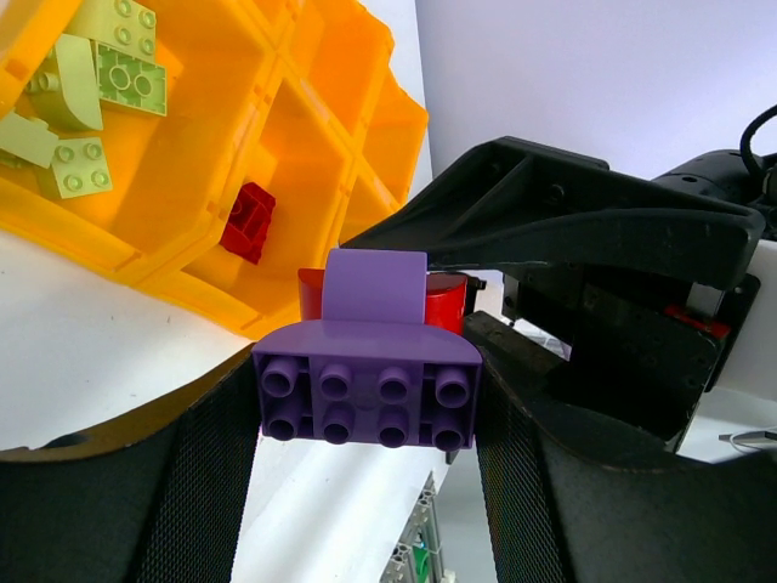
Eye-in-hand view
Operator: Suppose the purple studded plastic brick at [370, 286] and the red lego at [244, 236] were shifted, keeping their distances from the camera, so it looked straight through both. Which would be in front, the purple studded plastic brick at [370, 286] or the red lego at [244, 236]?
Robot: the purple studded plastic brick
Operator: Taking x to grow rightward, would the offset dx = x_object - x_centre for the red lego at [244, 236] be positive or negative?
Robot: negative
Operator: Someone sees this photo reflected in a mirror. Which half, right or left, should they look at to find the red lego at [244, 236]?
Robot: right
